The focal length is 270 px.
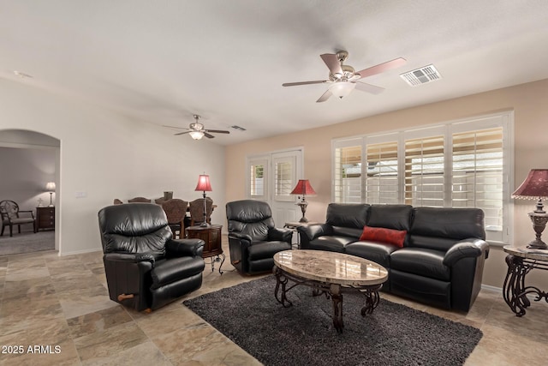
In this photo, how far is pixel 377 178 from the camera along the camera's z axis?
15.1 ft

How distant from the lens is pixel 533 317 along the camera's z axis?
2.70 metres

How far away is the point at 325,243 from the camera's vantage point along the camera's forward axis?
3.88 metres

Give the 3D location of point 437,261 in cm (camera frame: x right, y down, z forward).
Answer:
(178, 85, 289)

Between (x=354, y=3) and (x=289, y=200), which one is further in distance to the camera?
(x=289, y=200)

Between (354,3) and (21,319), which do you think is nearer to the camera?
(354,3)

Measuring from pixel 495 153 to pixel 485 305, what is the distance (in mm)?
1886

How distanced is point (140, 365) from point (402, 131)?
14.6ft

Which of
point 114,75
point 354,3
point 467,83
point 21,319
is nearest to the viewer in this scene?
point 354,3

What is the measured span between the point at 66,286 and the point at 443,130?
18.8 feet

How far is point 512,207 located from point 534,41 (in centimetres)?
190

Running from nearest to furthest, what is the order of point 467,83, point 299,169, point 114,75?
point 467,83
point 114,75
point 299,169

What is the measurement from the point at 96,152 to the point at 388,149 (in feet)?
19.6

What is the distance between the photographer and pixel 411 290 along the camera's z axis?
302 cm

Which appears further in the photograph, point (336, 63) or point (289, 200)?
point (289, 200)

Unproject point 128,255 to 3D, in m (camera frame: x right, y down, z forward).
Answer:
(-1.52, 0.75, 2.76)

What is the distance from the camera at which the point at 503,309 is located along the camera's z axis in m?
2.87

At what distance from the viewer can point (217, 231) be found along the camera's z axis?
418cm

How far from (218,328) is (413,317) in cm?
192

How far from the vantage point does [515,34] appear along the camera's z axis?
2.39 metres

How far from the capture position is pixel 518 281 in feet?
9.00

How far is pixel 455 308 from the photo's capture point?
9.17 ft

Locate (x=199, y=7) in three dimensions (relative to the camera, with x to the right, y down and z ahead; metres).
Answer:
(-0.67, -1.58, 2.39)
